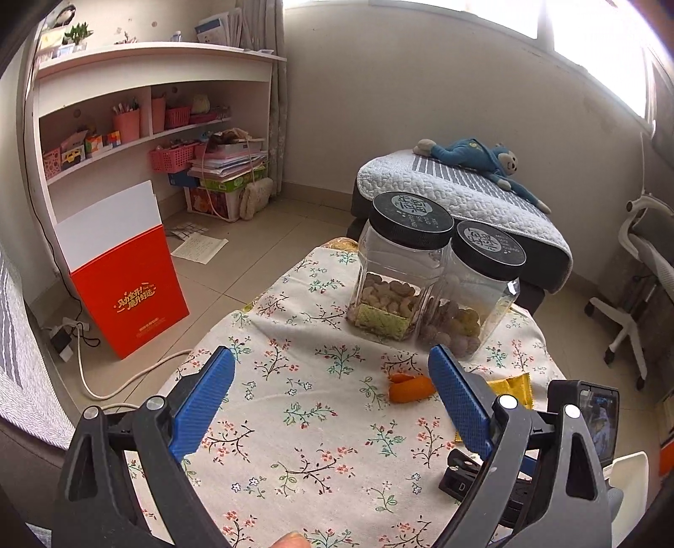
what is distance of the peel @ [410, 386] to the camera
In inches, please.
10.1
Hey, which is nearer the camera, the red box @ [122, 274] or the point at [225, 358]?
point at [225, 358]
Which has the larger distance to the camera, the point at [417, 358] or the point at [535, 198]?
point at [535, 198]
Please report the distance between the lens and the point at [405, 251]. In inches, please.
9.6
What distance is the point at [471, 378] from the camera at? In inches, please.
3.3
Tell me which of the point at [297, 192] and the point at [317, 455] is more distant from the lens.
point at [297, 192]
